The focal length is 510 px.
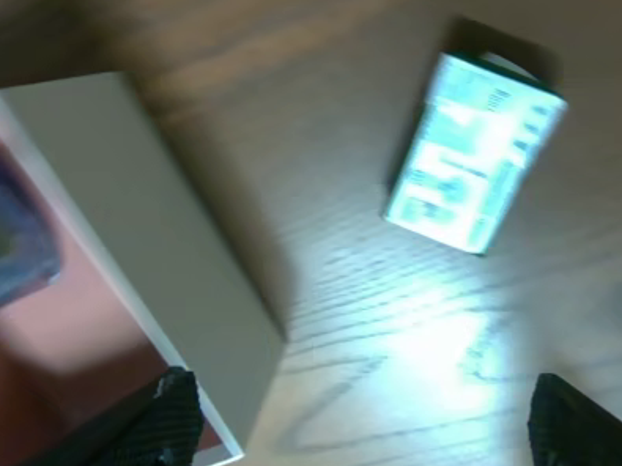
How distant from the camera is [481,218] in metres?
0.24

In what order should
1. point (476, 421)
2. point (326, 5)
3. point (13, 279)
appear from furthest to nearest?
point (476, 421), point (13, 279), point (326, 5)

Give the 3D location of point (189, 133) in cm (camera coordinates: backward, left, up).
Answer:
(-28.7, 6.6, 5.5)

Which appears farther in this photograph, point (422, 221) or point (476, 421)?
point (476, 421)

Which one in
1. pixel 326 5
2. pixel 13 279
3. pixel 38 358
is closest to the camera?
pixel 326 5

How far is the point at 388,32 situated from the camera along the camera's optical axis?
9.68 inches

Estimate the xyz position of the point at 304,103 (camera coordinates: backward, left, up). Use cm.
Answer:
(-26.8, 0.3, 6.8)

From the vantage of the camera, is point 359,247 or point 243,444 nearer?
point 243,444

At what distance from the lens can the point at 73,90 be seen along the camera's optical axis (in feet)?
0.79

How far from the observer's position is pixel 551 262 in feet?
0.89

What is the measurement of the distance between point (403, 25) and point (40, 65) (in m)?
0.20

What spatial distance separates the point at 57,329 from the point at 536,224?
0.31 metres

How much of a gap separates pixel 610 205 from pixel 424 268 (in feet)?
0.34

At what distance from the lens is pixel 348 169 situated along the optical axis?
277 millimetres

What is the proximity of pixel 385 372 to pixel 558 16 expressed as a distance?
22.3cm

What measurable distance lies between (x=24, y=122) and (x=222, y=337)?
0.13 meters

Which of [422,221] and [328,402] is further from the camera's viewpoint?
[328,402]

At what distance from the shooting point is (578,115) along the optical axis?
242 mm

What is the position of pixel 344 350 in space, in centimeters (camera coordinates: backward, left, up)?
(-32.1, -2.2, -7.4)

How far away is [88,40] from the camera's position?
27.8 cm

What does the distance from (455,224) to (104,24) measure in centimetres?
20.8

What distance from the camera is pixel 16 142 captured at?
0.674ft

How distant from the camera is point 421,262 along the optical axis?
288 millimetres
